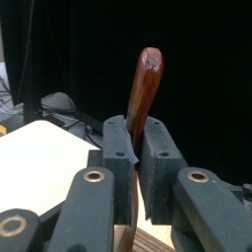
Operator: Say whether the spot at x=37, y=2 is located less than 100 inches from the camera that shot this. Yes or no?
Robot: yes
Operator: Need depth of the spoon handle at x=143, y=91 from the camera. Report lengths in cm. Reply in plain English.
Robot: Seen from the camera, the spoon handle at x=143, y=91 lies at a depth of 8.9 centimetres.
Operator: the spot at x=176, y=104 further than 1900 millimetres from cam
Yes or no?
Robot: no
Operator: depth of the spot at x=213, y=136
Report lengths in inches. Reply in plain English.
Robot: The spot at x=213, y=136 sits 47.4 inches from the camera.
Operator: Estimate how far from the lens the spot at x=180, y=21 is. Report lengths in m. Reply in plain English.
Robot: From the lens, the spot at x=180, y=21 is about 1.062 metres away.
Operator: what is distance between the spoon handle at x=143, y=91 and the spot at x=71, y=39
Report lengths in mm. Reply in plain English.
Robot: The spoon handle at x=143, y=91 and the spot at x=71, y=39 sit about 1441 millimetres from each other.
